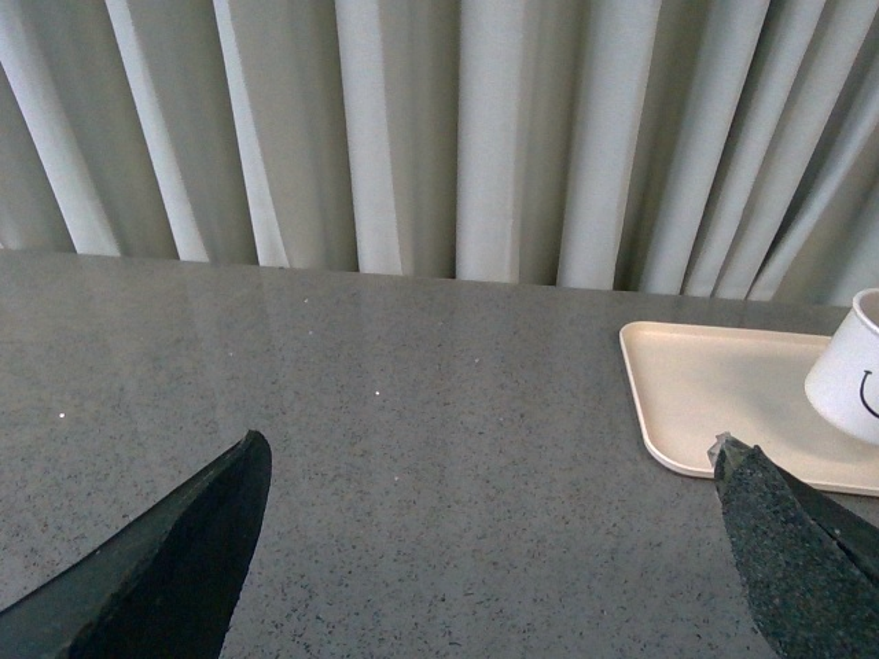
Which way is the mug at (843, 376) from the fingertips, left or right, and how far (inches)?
right: 10.9in

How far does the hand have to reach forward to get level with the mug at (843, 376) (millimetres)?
approximately 240mm

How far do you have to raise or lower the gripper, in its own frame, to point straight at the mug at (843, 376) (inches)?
down: 5.8in

